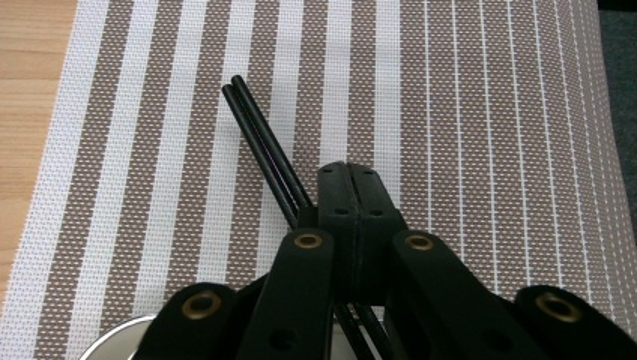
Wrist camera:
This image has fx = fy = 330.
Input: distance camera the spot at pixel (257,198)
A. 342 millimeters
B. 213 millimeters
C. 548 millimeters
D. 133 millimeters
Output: D
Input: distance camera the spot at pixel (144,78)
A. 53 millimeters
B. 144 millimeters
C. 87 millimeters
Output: B
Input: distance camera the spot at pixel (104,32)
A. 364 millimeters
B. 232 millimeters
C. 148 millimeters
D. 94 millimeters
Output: C
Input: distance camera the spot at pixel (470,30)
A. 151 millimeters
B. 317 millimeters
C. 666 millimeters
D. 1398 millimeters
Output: A
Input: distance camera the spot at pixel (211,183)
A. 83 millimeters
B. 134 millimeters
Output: B
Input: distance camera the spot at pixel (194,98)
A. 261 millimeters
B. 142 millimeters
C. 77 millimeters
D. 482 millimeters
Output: B
